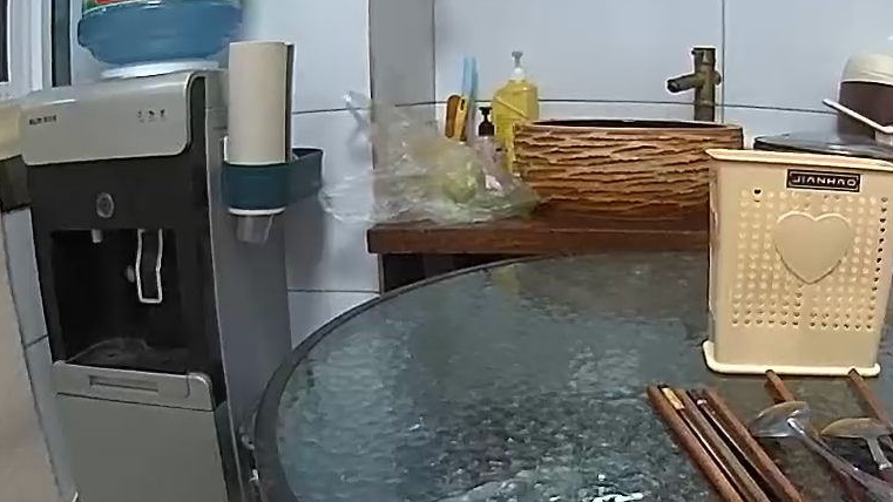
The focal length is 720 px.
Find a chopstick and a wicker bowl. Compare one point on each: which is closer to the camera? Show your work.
Chopstick: at (670, 413), depth ≈ 43.4 cm
Wicker bowl: at (624, 169), depth ≈ 103.7 cm
Depths: 43.4 < 103.7
Closer to the camera: chopstick
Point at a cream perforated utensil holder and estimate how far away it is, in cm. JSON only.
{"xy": [800, 264], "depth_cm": 47.6}
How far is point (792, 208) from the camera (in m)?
0.463
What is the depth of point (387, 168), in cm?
107.9
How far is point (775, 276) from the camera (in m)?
0.483
